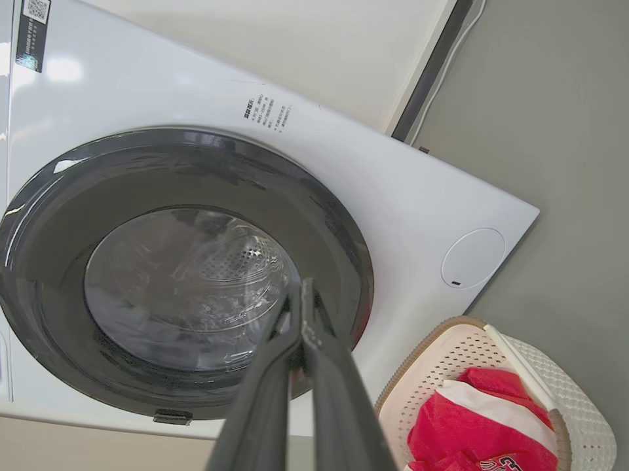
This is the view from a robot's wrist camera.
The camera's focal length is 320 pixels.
Question: Give me the range from the camera to the spot at column 411, row 326.
Answer: About 0.534 meters from the camera.

Question: Is it more than 0.1 meters from the camera to the spot at column 101, row 87? (Y/N)
Answer: Y

Question: How far does the spot at column 172, row 230 lie from the point of view of this shot?
Answer: It's about 0.415 meters away.

Question: how far is the spot at column 318, row 118 from the spot at column 233, row 100 in real life
Answer: That's roughly 0.094 meters.

Question: Calculate the distance from the spot at column 172, row 230 to the spot at column 93, row 82.
Answer: Somewhere around 0.187 meters.

